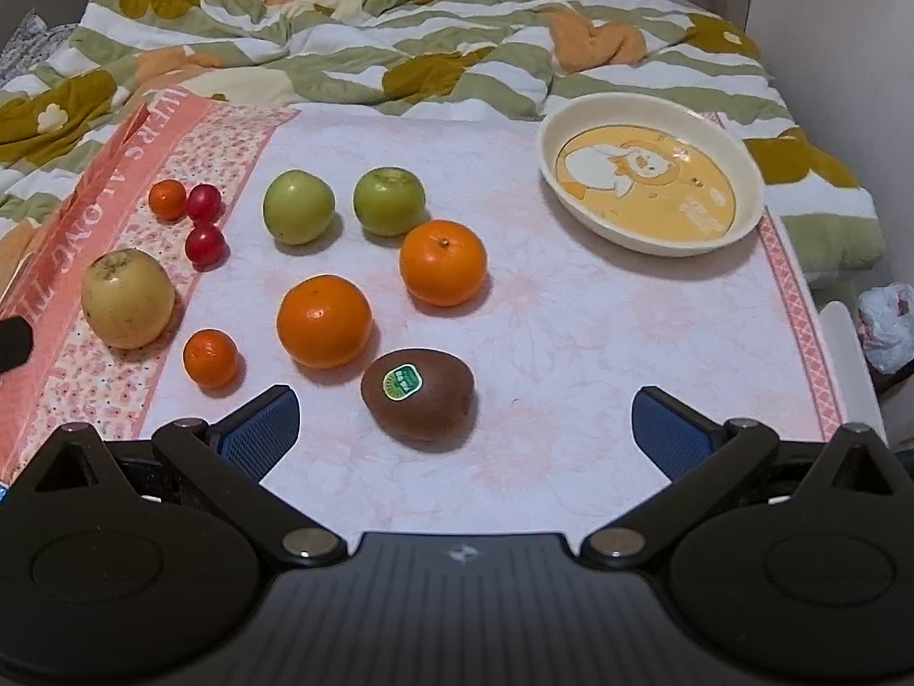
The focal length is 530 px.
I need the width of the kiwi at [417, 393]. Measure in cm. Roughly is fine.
roughly 6 cm

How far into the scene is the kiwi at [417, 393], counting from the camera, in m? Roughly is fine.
The depth is 0.27 m.

